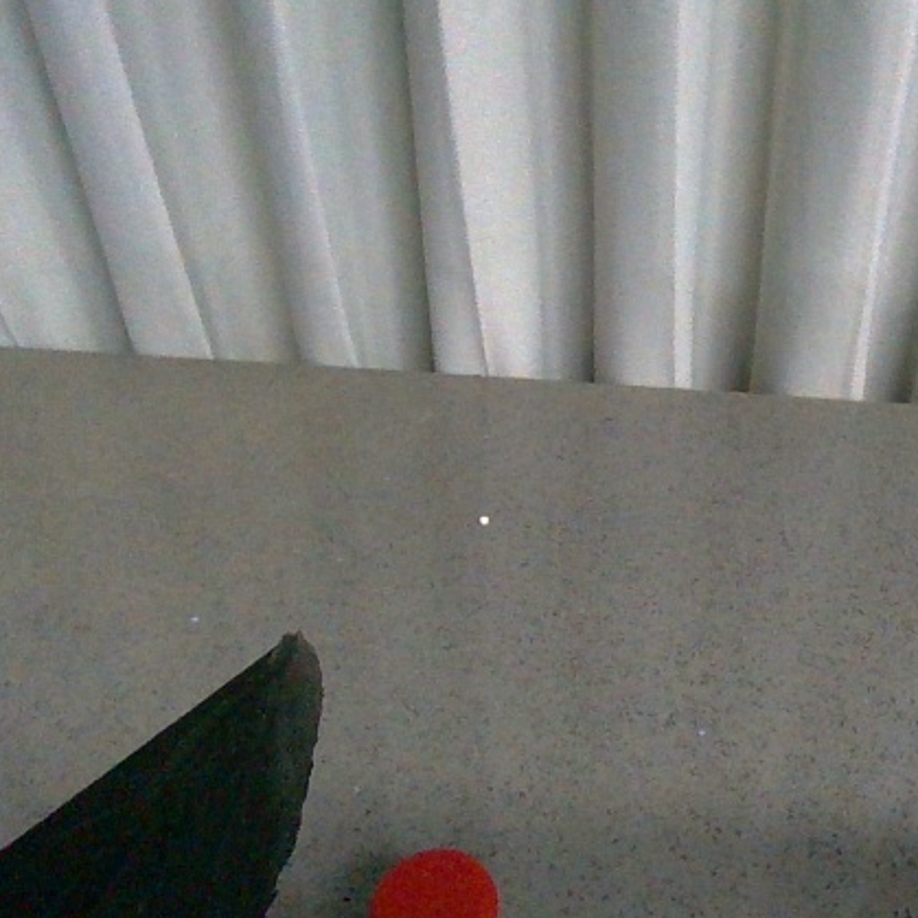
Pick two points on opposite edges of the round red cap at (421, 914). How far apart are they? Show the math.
Real size ≈ 3.6 cm
Endpoints: (371, 914), (496, 914)
Size in the image = 496 - 371 = 125 px
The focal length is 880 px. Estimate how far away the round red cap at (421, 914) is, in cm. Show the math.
Distance from the camera = focal length · real size / size in the image = 880 · 3.6 / 125 = 25.3 cm
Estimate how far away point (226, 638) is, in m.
0.453
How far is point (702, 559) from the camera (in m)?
0.516
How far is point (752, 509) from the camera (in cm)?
56.4
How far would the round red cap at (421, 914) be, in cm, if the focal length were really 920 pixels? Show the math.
Distance from the camera = focal length · real size / size in the image = 920 · 3.6 / 125 = 26.5 cm
